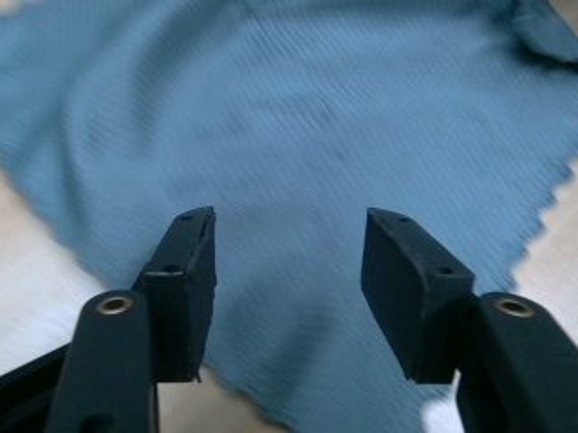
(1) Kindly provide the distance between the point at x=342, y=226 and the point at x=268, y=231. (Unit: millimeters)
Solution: 26 mm
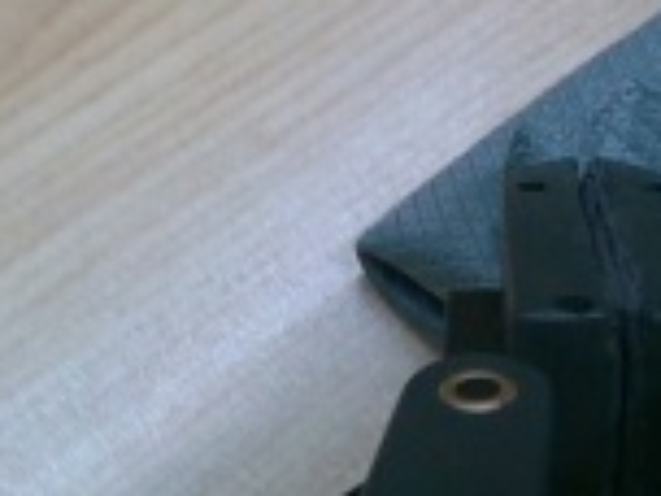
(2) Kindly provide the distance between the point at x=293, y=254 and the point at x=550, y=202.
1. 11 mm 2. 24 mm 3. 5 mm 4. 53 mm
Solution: 4
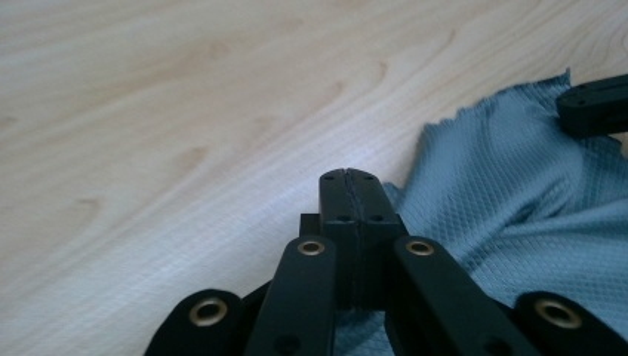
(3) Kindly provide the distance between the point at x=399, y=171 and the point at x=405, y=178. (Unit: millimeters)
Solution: 5 mm
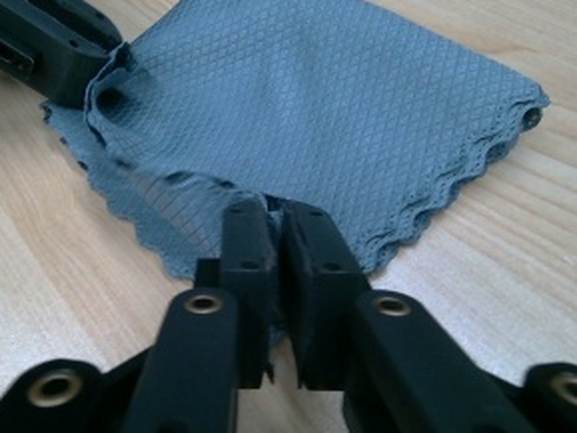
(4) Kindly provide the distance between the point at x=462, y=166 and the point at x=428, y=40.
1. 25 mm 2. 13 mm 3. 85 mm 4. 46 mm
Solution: 4
